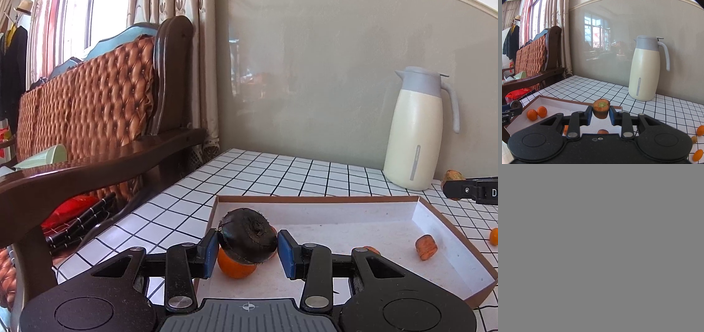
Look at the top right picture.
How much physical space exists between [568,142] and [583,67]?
66.7 cm

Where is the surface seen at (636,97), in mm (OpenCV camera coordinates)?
(153, 52, 383)

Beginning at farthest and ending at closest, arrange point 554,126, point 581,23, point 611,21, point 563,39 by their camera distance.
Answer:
point 563,39 → point 581,23 → point 611,21 → point 554,126

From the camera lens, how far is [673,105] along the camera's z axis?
0.327m

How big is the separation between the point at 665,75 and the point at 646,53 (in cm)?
19.9

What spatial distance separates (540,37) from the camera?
600 mm

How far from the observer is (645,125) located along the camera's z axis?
0.065m

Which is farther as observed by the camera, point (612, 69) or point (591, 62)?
point (591, 62)

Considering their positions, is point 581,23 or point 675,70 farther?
point 581,23

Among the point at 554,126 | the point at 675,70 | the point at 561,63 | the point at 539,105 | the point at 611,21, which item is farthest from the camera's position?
the point at 561,63

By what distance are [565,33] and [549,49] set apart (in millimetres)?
170

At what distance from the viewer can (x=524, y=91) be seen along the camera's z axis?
0.640 meters

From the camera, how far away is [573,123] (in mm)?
71

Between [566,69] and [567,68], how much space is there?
2.1cm

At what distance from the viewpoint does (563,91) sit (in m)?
0.466

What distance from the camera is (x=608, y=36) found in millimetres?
497

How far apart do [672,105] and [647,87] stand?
163 mm

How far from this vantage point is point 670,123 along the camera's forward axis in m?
0.241

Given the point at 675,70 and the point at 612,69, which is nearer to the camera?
the point at 675,70

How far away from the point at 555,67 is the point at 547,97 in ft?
1.360

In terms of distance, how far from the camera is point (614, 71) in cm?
55.7

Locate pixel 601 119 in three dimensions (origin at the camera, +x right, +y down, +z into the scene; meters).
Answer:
(0.002, 0.108, 0.287)

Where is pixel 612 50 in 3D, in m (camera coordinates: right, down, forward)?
(0.066, -0.206, 0.521)
